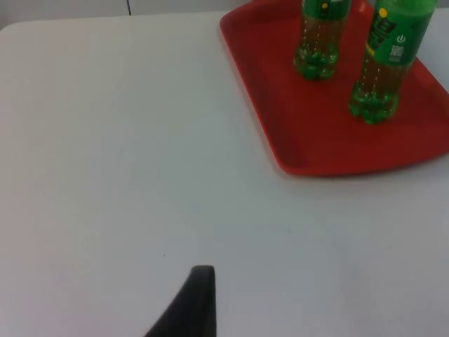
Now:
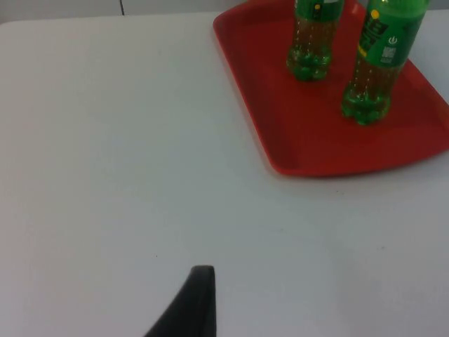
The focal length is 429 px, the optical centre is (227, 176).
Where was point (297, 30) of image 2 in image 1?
[304, 29]
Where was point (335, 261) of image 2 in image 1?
[343, 261]
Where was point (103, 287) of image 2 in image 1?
[111, 286]
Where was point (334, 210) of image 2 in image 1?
[342, 210]
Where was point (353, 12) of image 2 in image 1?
[361, 10]
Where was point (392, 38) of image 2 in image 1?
[400, 36]
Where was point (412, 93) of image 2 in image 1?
[421, 92]
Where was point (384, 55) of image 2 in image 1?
[392, 53]
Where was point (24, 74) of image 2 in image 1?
[32, 74]
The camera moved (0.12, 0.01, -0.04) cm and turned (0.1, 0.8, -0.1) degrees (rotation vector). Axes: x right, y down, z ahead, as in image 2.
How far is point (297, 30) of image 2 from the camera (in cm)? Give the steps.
In image 1: (304, 29)
Lens distortion: small
With the camera's turn undone = (304, 29) rotated by (-0.1, -0.8, 0.1) degrees = (298, 30)
Shift in x = 298 - 297 = 1 px, too small to triangulate
Depth ≈ 56.7 cm
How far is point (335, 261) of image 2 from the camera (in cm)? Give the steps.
In image 1: (343, 261)
Lens distortion: small
With the camera's turn undone = (343, 261) rotated by (-0.1, -0.8, 0.1) degrees = (336, 262)
Shift in x = 336 - 335 = 1 px, too small to triangulate
Depth ≈ 43.6 cm
